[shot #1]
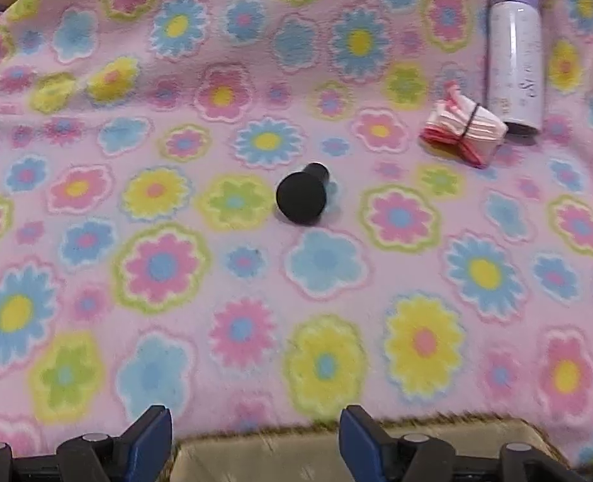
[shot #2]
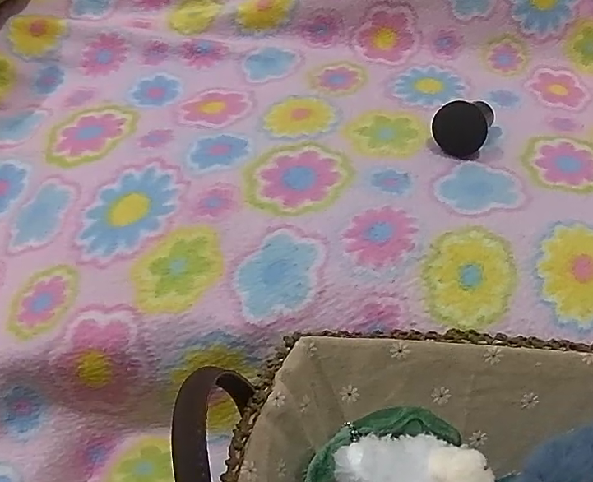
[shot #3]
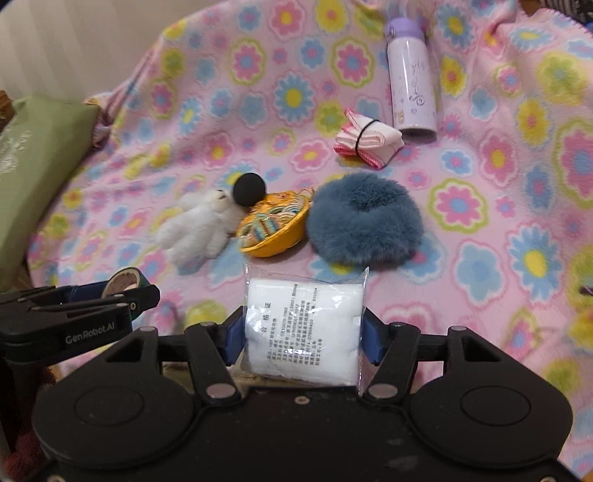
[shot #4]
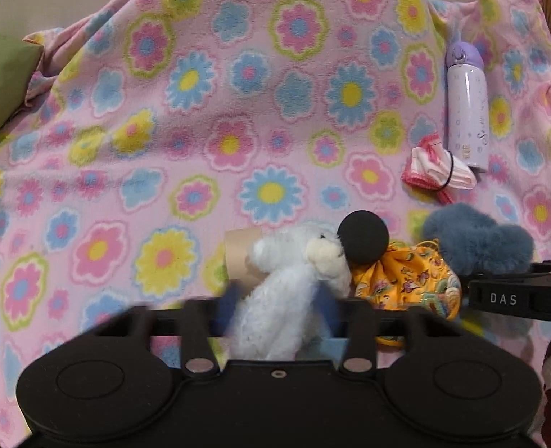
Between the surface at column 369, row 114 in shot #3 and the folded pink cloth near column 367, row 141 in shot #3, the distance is 10.0 cm.
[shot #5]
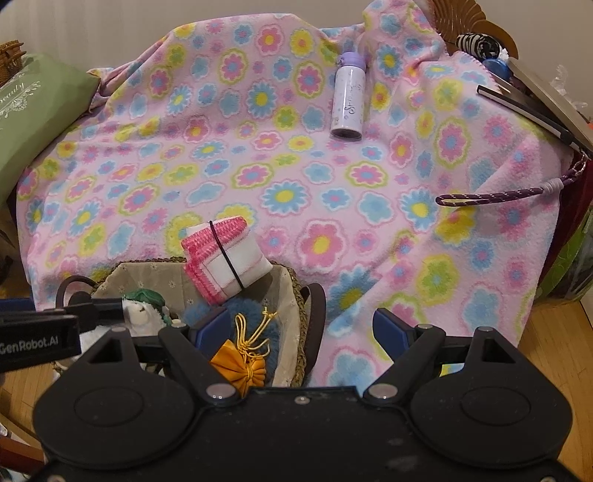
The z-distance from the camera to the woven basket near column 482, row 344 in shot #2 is 29.0 cm.
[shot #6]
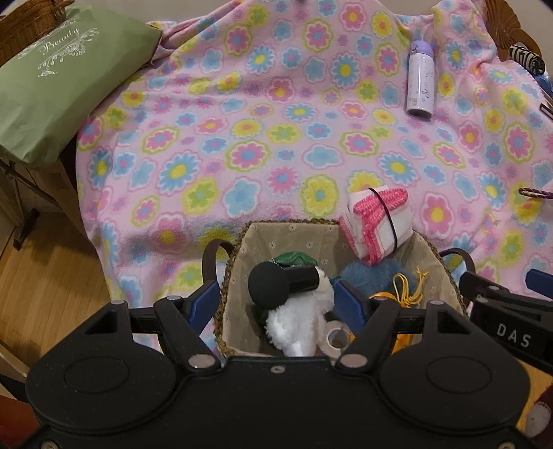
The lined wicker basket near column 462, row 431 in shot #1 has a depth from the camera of 25.0 cm.
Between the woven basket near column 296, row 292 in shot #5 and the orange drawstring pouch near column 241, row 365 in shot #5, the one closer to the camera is the orange drawstring pouch.
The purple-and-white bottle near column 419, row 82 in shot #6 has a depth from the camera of 44.2 cm.
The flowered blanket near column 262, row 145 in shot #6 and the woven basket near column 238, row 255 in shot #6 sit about 20.7 cm from each other.
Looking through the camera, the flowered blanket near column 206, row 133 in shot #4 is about 28.3 cm away.
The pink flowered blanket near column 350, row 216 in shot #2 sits 35.1 cm from the camera.
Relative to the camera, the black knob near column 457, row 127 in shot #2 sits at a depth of 40.4 cm.
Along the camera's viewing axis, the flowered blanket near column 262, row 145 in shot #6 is 39.9 cm out.
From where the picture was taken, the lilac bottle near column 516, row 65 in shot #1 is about 44.9 cm away.
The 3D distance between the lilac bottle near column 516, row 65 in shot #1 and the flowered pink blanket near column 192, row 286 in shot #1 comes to 41.1 cm.
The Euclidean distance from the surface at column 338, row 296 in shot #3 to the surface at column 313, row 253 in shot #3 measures 15.4 cm.
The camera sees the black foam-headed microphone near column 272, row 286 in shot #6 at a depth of 19.0 cm.
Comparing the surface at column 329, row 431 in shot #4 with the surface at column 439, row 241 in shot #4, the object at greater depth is the surface at column 439, row 241 in shot #4.
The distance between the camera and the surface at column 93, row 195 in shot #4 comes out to 23.8 cm.
